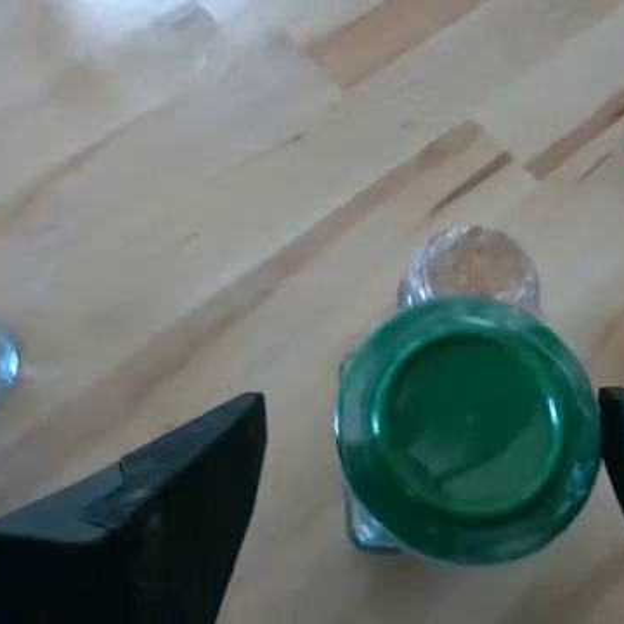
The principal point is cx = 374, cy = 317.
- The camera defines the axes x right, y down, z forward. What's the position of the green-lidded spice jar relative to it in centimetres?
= 1.6, 1.9, 9.3
